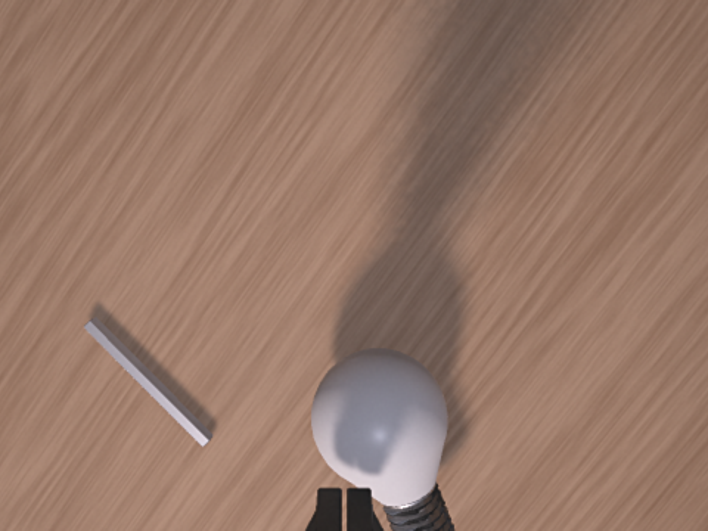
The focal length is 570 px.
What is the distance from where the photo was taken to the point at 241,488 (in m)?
0.178

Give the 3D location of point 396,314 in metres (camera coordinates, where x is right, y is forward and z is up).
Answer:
(0.013, 0.172, -0.015)

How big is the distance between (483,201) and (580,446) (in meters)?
0.081

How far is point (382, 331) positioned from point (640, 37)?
11.2 centimetres

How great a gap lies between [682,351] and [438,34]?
11.9cm

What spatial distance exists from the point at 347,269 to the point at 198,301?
0.046 m

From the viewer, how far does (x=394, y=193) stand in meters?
0.169

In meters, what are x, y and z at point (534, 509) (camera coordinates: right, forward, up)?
(0.056, 0.179, -0.076)

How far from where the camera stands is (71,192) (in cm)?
16.8

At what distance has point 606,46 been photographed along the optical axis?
165 millimetres

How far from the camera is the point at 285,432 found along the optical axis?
0.176 metres

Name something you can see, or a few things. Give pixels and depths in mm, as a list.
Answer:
- bulb (385, 434): 138 mm

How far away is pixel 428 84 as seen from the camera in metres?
0.165

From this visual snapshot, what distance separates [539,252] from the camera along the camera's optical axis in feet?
0.560

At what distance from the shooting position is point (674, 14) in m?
0.164
